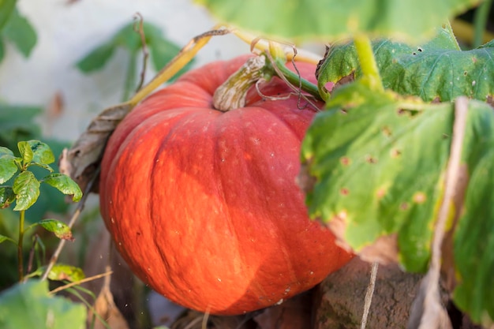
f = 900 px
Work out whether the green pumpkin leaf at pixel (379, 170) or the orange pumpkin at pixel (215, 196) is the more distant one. The orange pumpkin is deeper.
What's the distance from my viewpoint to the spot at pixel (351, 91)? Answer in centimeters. Roughly 81.0 centimeters from the viewpoint.
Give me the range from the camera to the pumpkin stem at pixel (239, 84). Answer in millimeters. Maybe 1120 millimeters.
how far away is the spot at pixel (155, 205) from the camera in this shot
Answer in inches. It's 41.0 inches away.
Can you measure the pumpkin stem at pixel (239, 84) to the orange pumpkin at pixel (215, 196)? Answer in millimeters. I get 173 millimeters.
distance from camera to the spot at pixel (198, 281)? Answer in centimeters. The camera is 104.8 centimeters from the spot at pixel (198, 281).
